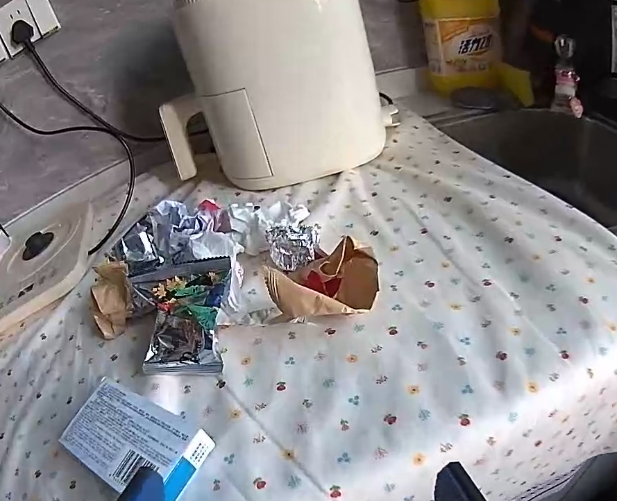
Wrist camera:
**Find the distance between pixel (535, 279) and the camera. (in centimeters) Round it. Don't use digits.**
Thirty-one centimetres.

**How long would a straight line from pixel (504, 92) to pixel (310, 223) be, in centimeters? Round it. Don't use digits.**
Forty-eight centimetres.

**What distance is pixel (504, 92) from the camera at, in centimeters? Round it. Don't use digits.**
Sixty-five centimetres.

**Depth to pixel (233, 177), please. (in centimeters) Round it. Don't use digits.**
Fifty-one centimetres.

**If I'm looking through this camera, how far away is pixel (310, 223), in centimeters? Round it. Don't use digits.**
Forty-two centimetres.

